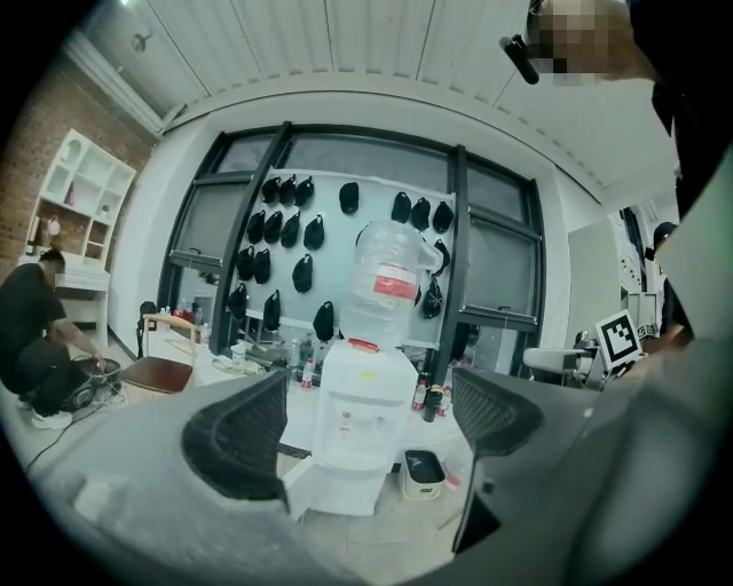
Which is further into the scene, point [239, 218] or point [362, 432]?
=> Point [239, 218]
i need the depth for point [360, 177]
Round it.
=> 125 cm
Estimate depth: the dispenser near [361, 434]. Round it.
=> 50 cm
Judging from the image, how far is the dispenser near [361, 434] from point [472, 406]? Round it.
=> 64 cm
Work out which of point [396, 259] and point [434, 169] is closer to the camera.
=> Point [396, 259]
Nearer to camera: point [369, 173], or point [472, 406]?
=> Point [472, 406]
